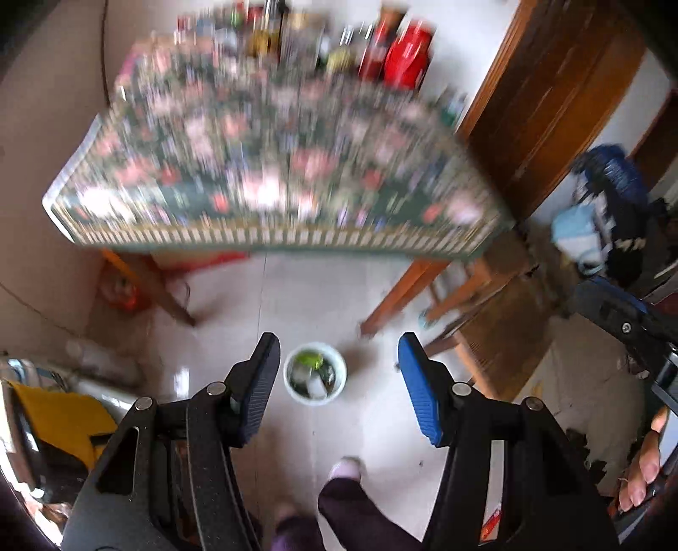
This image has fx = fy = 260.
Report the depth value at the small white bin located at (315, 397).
~71.6 cm
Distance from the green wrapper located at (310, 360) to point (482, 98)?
~121.3 cm
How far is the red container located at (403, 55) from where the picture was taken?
~43.7 cm
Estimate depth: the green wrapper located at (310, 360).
~79.2 cm
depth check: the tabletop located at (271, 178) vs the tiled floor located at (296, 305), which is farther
the tiled floor
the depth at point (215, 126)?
~33.0 cm
